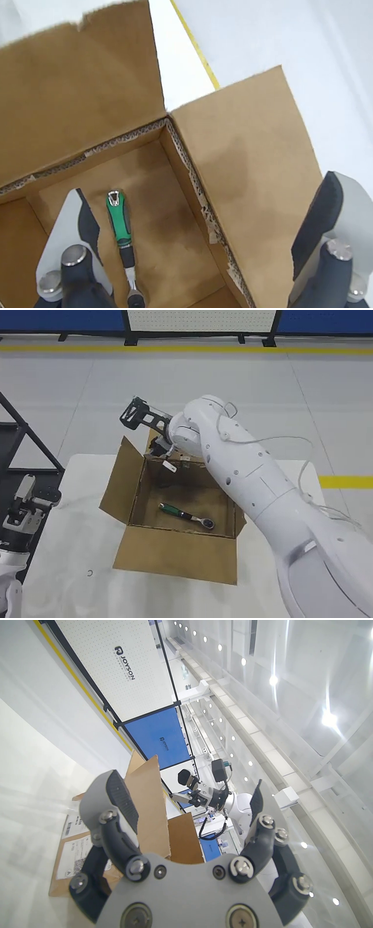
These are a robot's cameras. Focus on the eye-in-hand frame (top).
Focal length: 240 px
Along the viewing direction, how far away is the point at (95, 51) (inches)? 5.5in
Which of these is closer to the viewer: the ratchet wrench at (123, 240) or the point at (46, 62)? the point at (46, 62)
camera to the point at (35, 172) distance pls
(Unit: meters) 0.227m
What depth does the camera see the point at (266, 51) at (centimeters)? 108.9cm
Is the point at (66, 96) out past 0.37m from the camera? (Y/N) N
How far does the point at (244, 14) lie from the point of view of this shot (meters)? 1.069m
